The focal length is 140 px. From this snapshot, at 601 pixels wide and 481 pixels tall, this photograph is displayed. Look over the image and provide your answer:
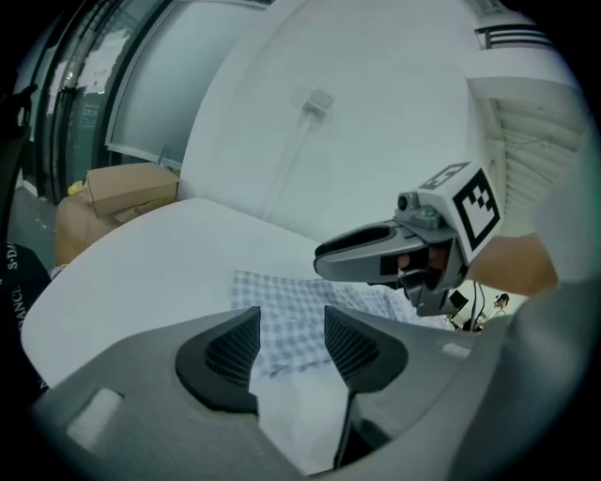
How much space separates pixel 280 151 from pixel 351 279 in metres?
0.507

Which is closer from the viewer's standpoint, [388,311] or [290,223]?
[388,311]

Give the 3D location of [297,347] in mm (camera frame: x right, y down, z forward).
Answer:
(0, 157, 175)

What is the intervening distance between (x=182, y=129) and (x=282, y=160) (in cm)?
69.4

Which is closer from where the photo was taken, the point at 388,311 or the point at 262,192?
the point at 388,311

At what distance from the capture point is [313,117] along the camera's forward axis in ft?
1.400

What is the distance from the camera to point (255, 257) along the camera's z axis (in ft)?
1.059

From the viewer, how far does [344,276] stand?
0.129 m

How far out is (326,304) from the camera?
0.903 ft

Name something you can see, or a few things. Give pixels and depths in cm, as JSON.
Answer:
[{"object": "cloth", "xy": [281, 305], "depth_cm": 23.1}]

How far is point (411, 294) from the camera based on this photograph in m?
0.119

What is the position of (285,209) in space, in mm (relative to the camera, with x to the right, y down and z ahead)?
(-46, -122, 581)

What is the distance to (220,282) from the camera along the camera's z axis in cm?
22.1

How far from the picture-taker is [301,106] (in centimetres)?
39.9

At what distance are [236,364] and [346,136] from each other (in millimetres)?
676

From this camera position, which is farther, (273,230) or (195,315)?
(273,230)

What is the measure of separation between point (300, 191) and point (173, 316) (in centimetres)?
54.0

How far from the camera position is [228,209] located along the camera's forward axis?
1.586 feet
